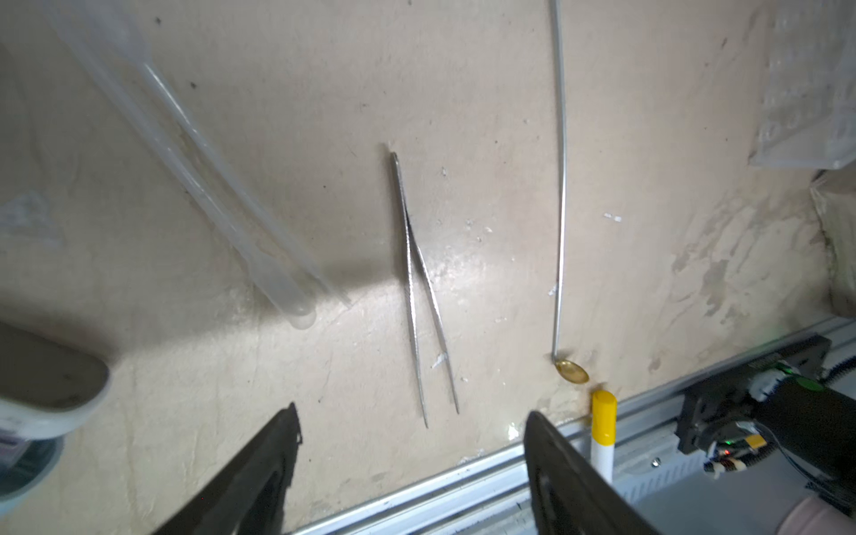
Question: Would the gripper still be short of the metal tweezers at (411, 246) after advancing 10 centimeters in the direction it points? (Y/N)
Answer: N

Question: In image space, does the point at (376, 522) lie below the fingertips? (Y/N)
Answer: Y

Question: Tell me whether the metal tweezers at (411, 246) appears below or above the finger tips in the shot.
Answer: above

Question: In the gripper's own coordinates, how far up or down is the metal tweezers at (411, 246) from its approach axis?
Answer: 2.9 centimeters up

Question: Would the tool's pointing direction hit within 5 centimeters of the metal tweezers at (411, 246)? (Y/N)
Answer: Y

